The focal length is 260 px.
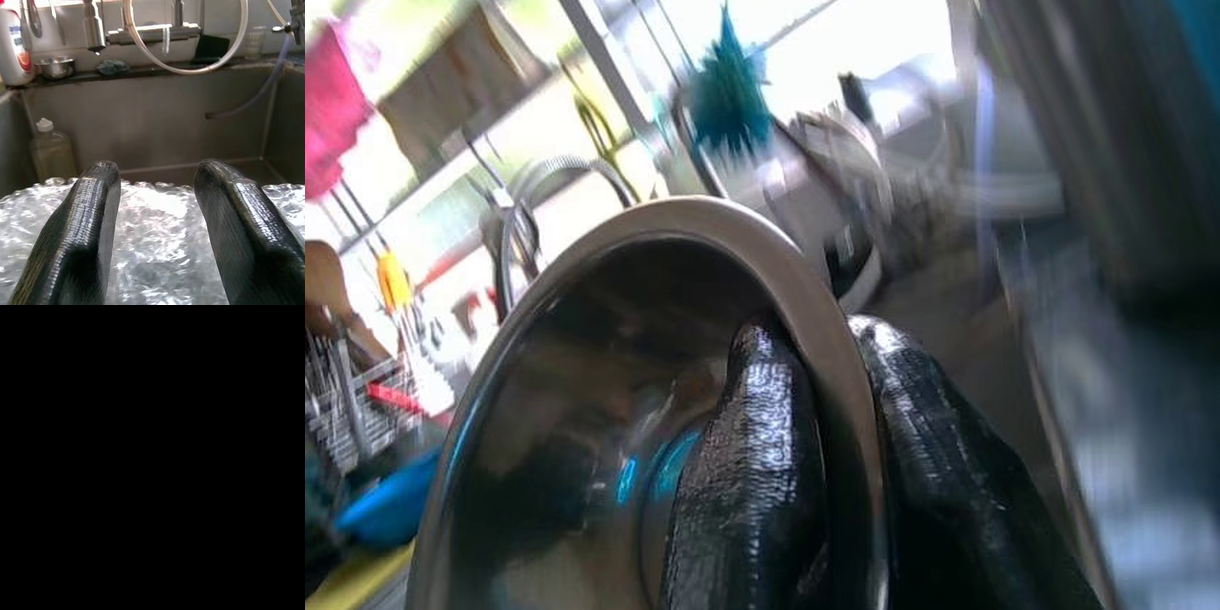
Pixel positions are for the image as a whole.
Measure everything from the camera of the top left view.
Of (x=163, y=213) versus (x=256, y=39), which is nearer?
(x=163, y=213)

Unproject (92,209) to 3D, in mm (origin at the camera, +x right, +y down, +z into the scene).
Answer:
(-15, 15, 65)

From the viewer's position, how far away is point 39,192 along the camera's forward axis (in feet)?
0.43

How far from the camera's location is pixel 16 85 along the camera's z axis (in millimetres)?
487

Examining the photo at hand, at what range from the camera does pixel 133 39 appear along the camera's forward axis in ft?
1.58

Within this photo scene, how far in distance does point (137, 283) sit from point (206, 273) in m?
0.03

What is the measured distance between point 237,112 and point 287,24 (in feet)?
0.71

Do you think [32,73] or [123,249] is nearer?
[123,249]

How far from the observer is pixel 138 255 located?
0.10 meters

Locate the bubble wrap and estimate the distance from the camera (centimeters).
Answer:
(151,267), 9.9 centimeters

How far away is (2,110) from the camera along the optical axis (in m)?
0.43

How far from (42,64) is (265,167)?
1.750 feet

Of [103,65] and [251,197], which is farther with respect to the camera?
[103,65]

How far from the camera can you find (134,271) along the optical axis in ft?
0.32

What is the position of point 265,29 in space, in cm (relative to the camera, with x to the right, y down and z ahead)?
(23.1, -25.2, 53.0)

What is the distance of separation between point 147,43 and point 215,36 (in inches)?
5.95

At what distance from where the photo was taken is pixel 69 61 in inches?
19.87

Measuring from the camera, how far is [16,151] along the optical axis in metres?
0.46
